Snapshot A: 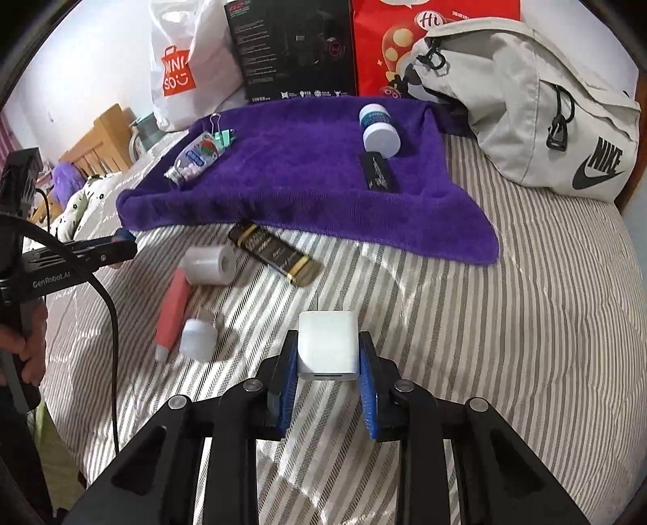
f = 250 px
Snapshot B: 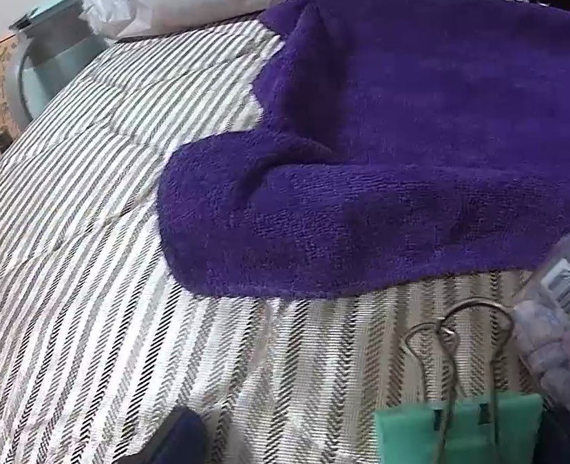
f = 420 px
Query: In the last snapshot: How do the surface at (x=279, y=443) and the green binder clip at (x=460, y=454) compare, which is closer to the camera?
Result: the green binder clip at (x=460, y=454)
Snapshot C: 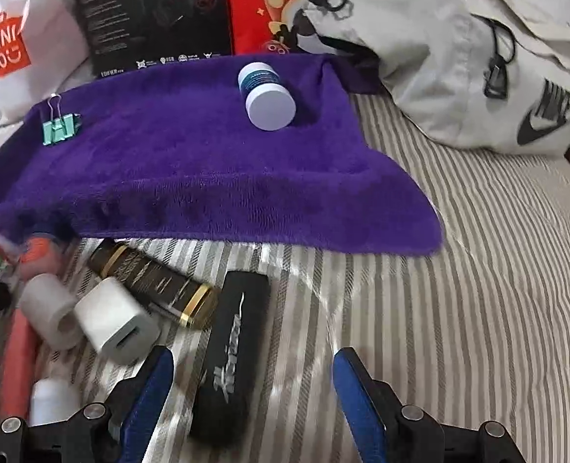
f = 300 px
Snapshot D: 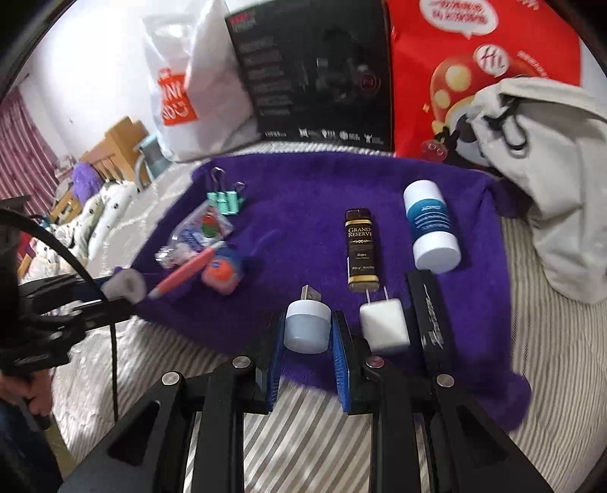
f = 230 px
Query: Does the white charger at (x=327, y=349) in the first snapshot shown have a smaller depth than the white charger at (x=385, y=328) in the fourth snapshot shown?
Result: yes
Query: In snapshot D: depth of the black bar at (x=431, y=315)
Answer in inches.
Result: approximately 5.4 inches
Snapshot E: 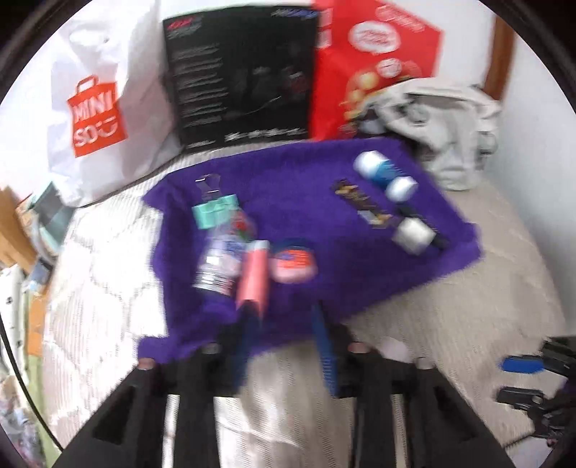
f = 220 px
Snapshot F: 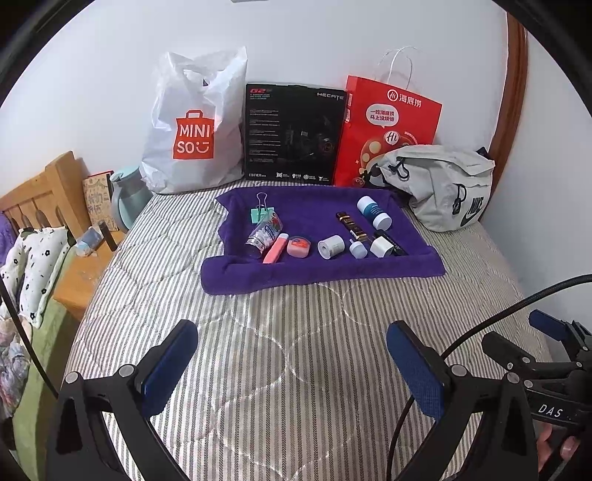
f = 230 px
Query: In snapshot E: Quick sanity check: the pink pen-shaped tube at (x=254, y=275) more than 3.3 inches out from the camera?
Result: yes
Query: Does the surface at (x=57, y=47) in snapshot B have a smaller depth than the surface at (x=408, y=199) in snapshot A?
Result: no
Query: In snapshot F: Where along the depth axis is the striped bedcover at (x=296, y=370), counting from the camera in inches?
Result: approximately 9.2 inches
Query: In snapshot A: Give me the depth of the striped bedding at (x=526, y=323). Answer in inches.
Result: approximately 5.1 inches
